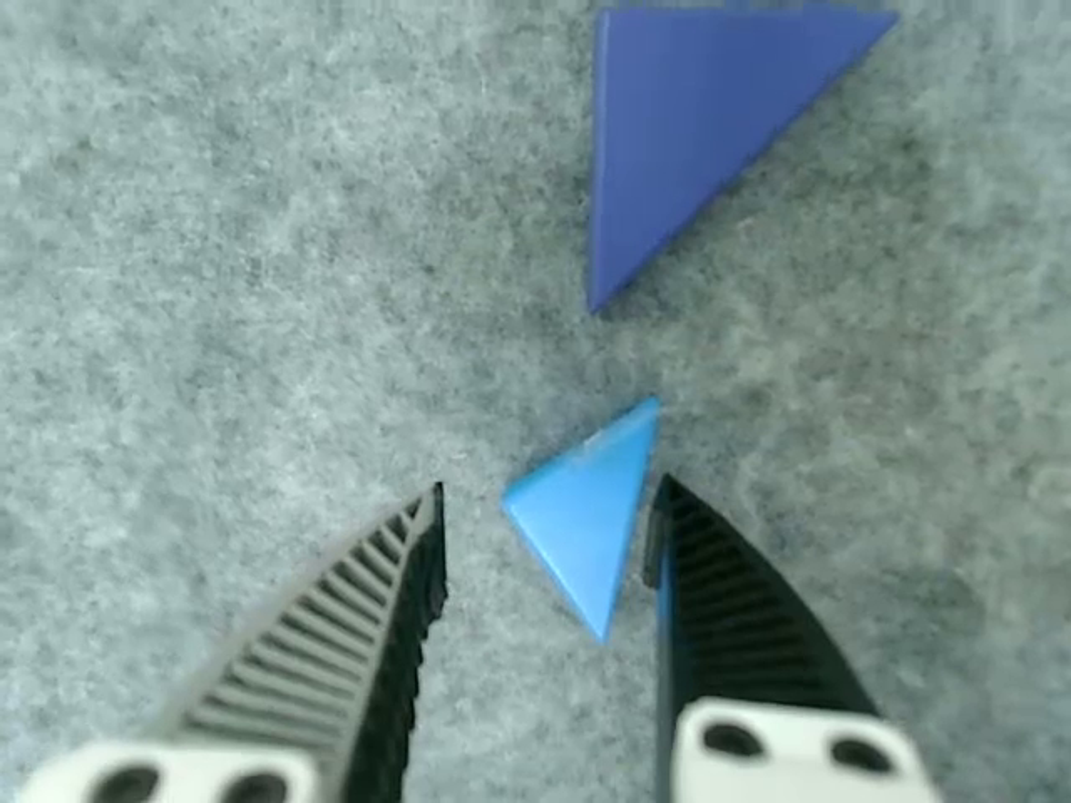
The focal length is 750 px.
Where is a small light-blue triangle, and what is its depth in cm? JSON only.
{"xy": [588, 511], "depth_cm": 14.0}
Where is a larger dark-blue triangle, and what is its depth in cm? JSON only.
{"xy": [695, 119], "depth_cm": 12.4}
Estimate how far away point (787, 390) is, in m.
0.143
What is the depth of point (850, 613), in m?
0.152
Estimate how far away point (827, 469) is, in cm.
14.6
